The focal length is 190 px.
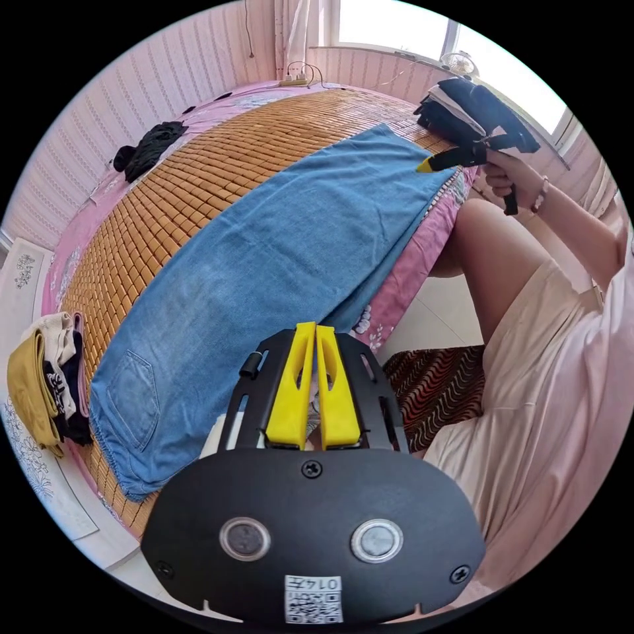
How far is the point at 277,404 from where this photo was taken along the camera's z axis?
0.232 feet

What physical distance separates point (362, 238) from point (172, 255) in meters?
0.317

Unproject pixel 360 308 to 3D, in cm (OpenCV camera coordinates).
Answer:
(5.1, -1.9, 22.9)

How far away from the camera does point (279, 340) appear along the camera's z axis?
10.2 cm

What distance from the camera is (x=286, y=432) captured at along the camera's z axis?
0.199 ft

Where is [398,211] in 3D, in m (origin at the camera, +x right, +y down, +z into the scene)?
(0.131, -0.186, 0.260)

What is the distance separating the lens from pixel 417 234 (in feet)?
0.851

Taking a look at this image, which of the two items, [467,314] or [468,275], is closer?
[468,275]

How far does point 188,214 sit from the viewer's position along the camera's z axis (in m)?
0.275

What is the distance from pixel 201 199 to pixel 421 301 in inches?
34.91

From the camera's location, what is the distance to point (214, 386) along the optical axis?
19.2cm

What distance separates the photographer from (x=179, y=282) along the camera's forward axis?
22.5 centimetres

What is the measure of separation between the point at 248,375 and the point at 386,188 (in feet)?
1.193

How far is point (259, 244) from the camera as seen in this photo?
0.796 feet

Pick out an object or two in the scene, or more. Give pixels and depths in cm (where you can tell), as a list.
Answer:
- bamboo mat [197, 178]: 30.2 cm
- window [389, 26]

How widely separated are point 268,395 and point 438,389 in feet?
1.222

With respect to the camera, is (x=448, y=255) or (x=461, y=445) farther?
(x=448, y=255)

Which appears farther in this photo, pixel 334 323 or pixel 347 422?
pixel 334 323
